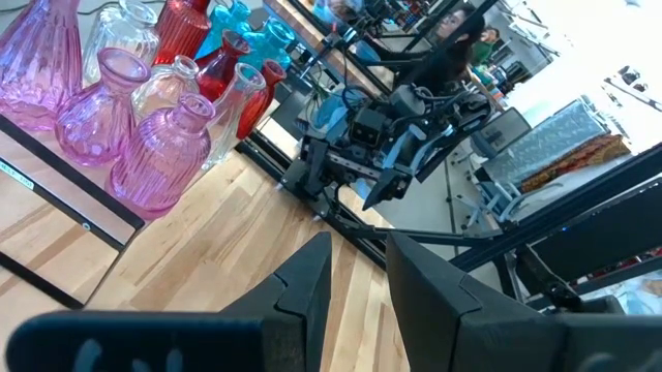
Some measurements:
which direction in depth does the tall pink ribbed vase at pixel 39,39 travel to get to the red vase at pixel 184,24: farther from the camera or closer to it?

farther

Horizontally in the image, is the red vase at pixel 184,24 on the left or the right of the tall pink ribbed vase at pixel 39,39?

right

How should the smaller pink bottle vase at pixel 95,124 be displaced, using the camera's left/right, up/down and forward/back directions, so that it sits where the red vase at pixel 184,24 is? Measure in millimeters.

13 right; 153 up; 139 forward

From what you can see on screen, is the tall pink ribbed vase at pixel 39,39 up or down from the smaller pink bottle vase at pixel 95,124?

up

